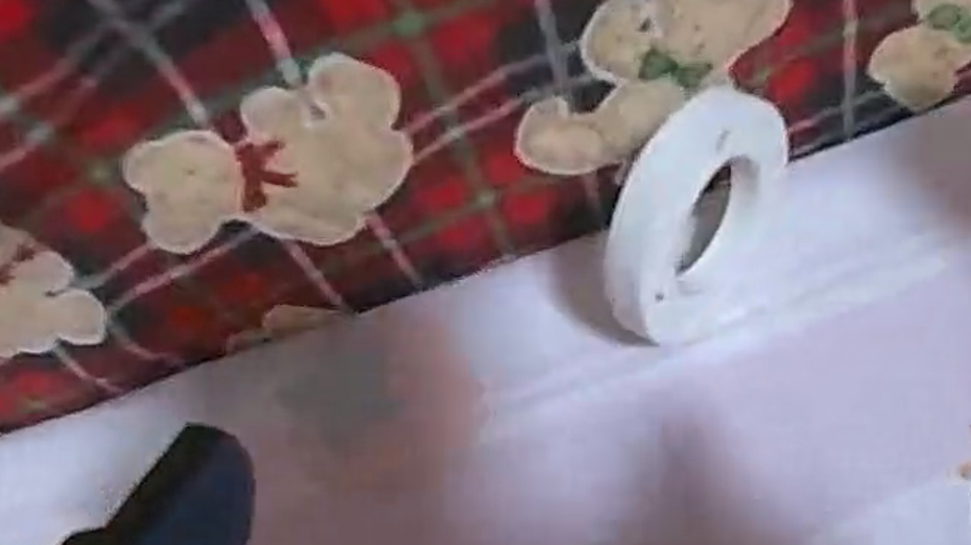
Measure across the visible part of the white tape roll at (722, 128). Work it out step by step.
Physical span: about 6.2 cm
Opposite edges: (643, 338), (738, 90)
Apparent span = sqrt((738 - 643)^2 + (338 - 90)^2) = 266 px
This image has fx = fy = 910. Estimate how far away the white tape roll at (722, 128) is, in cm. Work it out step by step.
Distance from the camera = focal length * physical span / apparent span = 910 * 6.2 / 266 = 21.2 cm
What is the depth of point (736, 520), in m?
0.197
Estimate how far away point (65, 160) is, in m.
0.175
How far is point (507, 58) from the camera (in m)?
0.206
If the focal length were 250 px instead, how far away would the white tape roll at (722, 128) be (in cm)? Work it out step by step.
Distance from the camera = focal length * physical span / apparent span = 250 * 6.2 / 266 = 5.8 cm
